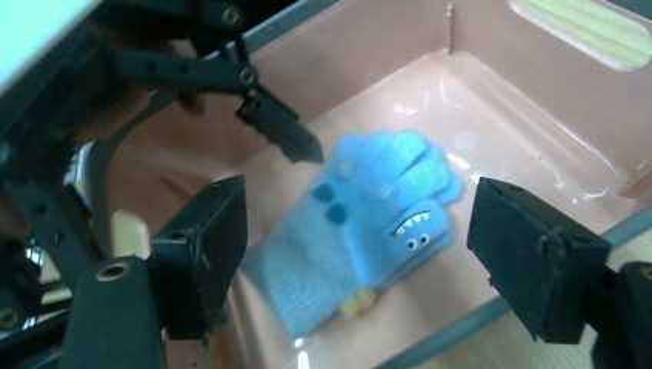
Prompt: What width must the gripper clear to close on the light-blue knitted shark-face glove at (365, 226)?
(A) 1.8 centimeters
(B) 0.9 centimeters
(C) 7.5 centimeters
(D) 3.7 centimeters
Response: (C)

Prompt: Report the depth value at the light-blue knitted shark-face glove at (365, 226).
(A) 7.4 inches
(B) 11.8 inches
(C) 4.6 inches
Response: (A)

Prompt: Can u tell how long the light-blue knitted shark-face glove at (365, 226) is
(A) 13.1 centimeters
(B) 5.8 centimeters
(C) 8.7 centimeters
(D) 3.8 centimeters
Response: (A)

